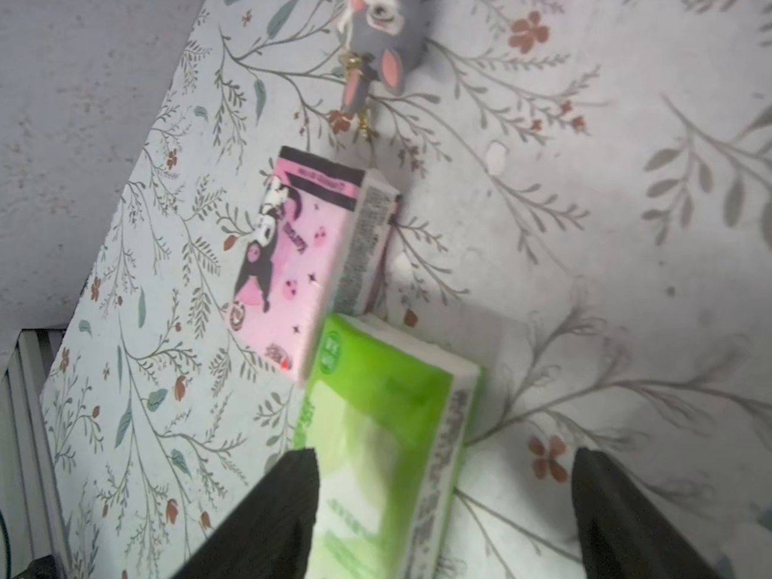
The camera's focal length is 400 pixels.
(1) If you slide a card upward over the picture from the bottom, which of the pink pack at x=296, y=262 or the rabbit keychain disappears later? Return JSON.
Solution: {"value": "the rabbit keychain"}
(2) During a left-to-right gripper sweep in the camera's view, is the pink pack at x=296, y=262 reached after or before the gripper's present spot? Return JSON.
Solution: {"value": "before"}
